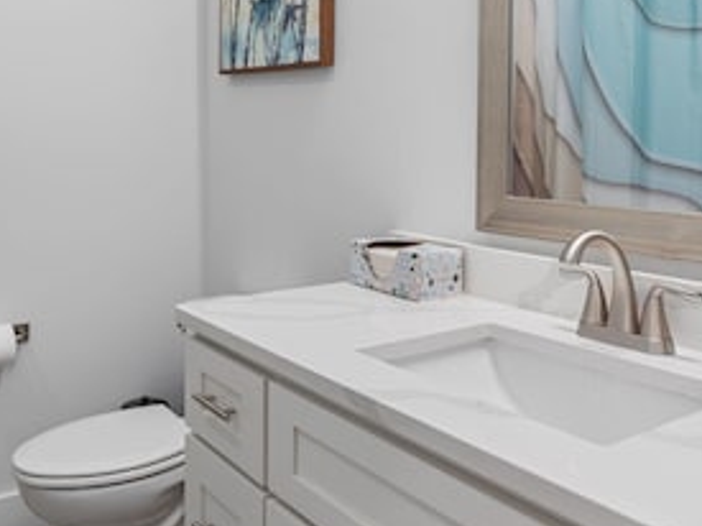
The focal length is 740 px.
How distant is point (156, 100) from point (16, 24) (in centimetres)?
46

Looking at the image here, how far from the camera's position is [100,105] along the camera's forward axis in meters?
2.10

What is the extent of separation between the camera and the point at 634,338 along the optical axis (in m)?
1.11

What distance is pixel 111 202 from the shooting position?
7.13 ft

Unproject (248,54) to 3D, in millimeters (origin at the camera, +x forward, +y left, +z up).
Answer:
(1991, 289, 587)

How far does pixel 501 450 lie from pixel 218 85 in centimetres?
172

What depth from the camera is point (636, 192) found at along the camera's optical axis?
120cm

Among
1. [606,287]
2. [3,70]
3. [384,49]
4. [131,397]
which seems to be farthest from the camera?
[131,397]

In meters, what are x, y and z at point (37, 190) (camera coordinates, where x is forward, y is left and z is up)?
(2.03, 0.90, 0.21)

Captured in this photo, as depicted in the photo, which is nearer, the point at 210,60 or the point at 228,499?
the point at 228,499

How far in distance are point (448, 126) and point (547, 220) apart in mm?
303

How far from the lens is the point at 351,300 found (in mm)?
1403

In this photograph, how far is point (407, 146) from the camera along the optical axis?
5.23 feet

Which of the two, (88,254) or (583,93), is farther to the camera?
(88,254)

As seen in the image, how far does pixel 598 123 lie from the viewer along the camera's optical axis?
125 cm

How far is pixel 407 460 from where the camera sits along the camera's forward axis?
2.85 ft

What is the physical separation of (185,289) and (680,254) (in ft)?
5.23

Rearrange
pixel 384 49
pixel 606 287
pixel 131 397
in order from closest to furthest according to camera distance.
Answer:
pixel 606 287, pixel 384 49, pixel 131 397

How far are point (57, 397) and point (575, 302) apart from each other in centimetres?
155

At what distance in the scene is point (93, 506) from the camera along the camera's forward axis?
1.67m

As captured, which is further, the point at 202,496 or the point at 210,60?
the point at 210,60

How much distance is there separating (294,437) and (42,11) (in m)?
1.53

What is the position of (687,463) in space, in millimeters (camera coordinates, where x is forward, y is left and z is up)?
(747, -310, -179)
